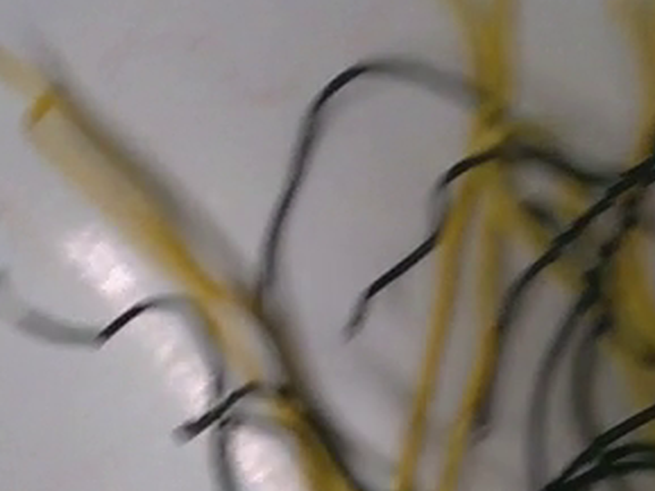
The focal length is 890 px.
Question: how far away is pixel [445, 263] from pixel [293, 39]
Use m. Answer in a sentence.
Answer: The actual distance between pixel [293, 39] and pixel [445, 263] is close to 0.047 m.

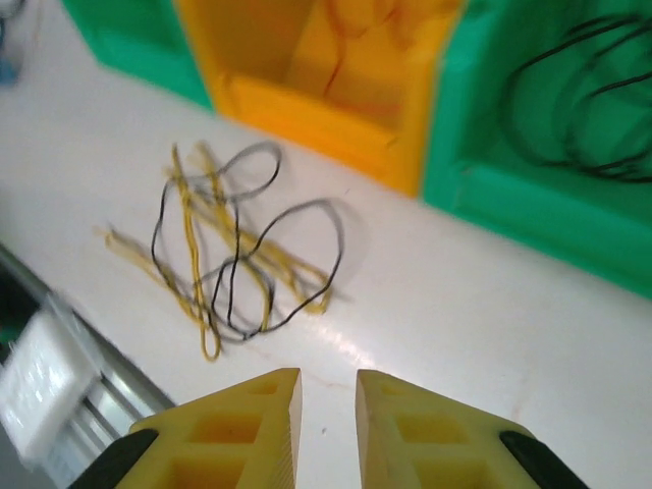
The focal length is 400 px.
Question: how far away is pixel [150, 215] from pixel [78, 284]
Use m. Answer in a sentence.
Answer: The actual distance between pixel [78, 284] and pixel [150, 215] is close to 0.102 m.

